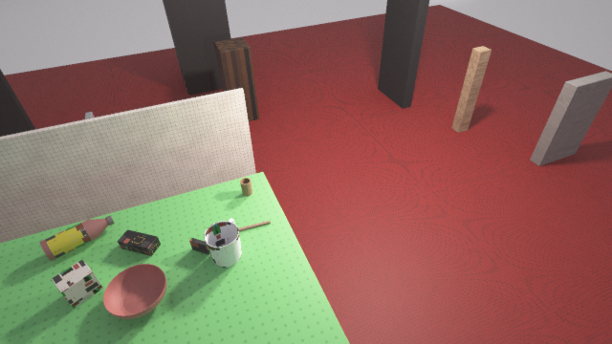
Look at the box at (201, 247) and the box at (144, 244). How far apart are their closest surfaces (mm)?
105 millimeters

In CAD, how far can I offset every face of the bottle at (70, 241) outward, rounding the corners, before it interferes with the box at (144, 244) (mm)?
69 millimeters

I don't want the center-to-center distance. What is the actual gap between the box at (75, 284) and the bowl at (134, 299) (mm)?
43 millimeters

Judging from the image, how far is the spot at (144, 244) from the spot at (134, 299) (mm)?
163 millimeters

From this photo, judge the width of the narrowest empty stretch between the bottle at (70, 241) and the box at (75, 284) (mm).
117 millimeters

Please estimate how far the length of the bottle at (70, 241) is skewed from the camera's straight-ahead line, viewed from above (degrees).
51 degrees

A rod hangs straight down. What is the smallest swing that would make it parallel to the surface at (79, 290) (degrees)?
0 degrees

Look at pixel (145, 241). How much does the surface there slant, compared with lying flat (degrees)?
1 degree

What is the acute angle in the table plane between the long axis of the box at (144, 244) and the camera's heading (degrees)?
72 degrees

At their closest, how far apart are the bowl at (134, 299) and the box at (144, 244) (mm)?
62 millimeters

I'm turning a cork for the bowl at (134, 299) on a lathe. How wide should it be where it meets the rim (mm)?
150 millimeters

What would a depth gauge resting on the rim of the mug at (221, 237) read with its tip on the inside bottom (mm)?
93 millimeters

